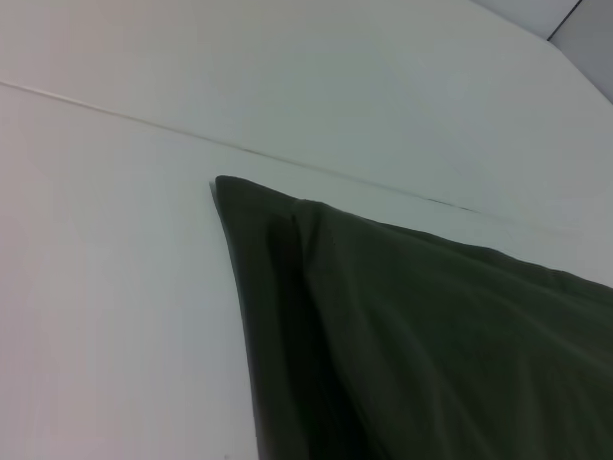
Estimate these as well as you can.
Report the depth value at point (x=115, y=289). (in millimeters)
About 232 mm

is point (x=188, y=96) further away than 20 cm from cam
Yes

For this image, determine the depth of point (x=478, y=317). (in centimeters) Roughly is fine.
About 35 cm

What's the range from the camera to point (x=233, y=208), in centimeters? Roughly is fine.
About 30 cm

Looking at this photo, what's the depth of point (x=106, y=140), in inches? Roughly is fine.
About 11 in

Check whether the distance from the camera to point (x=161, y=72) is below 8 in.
No

